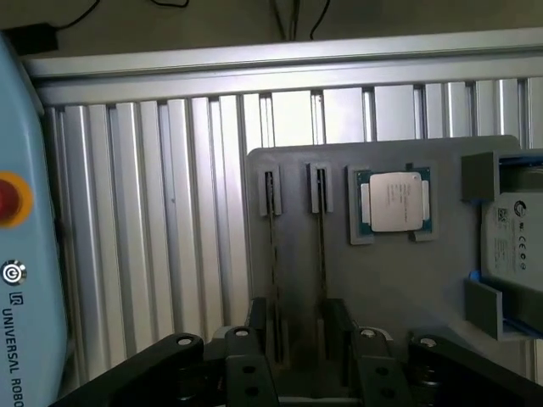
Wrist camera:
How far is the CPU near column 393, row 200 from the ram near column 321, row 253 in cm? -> About 6.5 centimeters apart.
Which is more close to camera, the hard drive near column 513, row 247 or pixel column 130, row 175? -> the hard drive near column 513, row 247
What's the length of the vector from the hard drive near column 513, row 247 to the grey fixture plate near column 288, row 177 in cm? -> Somewhere around 15.6 centimeters.
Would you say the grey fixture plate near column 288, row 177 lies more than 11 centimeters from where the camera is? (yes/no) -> yes
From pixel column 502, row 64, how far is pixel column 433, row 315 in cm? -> Roughly 20.1 centimeters in a straight line.
